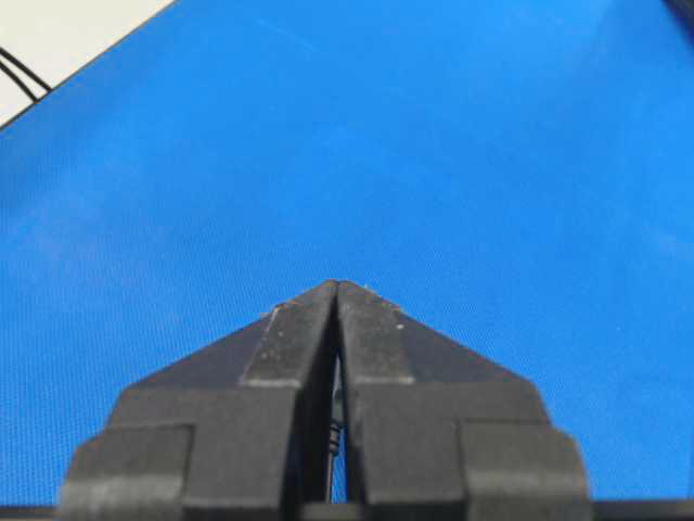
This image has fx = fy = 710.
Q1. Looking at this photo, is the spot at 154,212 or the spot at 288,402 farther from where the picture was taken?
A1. The spot at 154,212.

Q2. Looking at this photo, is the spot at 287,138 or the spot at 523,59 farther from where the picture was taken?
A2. The spot at 523,59.

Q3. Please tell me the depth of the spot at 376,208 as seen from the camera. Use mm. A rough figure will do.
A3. Approx. 316 mm.

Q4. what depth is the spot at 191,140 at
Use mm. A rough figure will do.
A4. Approx. 323 mm.

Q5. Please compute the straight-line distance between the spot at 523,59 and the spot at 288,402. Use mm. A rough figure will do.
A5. Approx. 377 mm.

